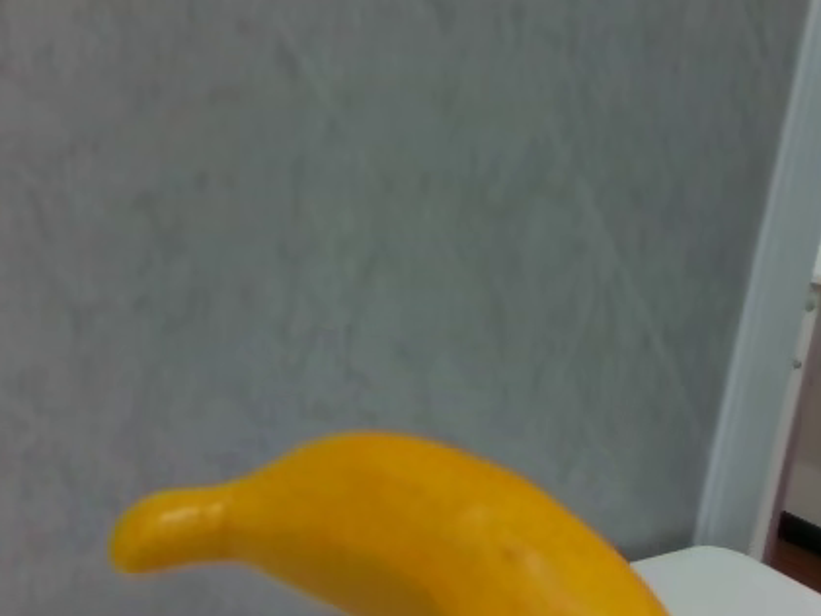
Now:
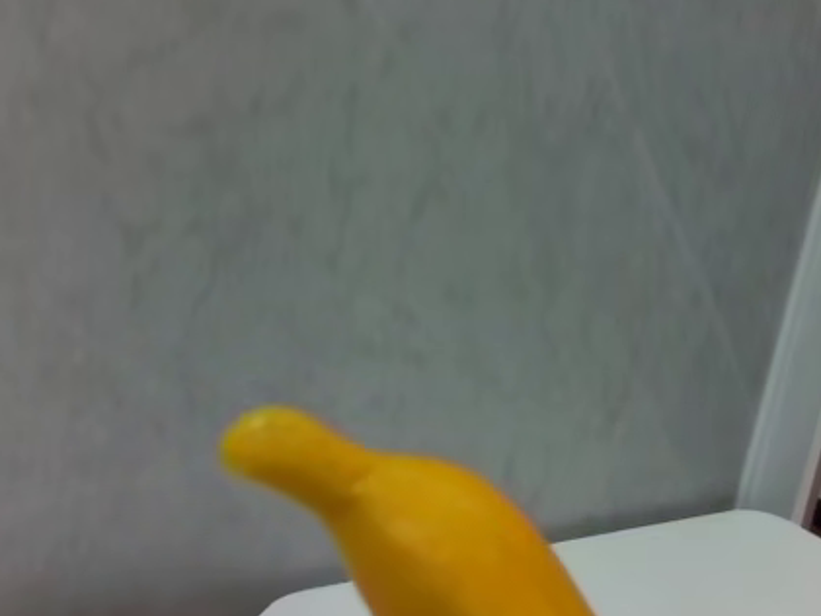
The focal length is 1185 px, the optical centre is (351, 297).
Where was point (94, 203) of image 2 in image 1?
[41, 285]
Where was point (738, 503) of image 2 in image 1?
[697, 538]
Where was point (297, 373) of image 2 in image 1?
[253, 439]
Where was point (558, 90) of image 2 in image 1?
[501, 147]
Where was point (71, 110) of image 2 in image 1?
[13, 195]
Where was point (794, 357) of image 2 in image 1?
[746, 393]
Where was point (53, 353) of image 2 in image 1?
[4, 436]
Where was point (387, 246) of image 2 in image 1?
[338, 309]
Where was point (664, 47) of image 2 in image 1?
[603, 100]
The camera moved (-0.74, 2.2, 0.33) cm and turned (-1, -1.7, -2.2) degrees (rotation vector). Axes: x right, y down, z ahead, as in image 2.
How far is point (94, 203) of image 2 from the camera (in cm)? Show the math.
In image 1: (41, 285)
Lens distortion: small
Corrected for the turn = (41, 285) rotated by (1, 1.7, 2.2) degrees = (79, 253)
Shift in y = 253 - 203 = 50 px
Pixels from centre = 253 - 297 = -44 px
Depth = (focal length · move down - pixels from centre · move ahead) / shift = (1185 · 2.2 - (-44) · 0.33) / 50 = (2607 - (-14.52)) / 50 = 2621.52 / 50 = 52.4 cm
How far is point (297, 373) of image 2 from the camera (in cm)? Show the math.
In image 1: (253, 439)
Lens distortion: small
Corrected for the turn = (253, 439) rotated by (1, 1.7, 2.2) degrees = (284, 415)
Shift in y = 415 - 373 = 42 px
Pixels from centre = 415 - 297 = 118 px
Depth = (focal length · move down - pixels from centre · move ahead) / shift = (1185 · 2.2 - 118 · 0.33) / 42 = (2607 - 38.94) / 42 = 2568.06 / 42 = 61.1 cm
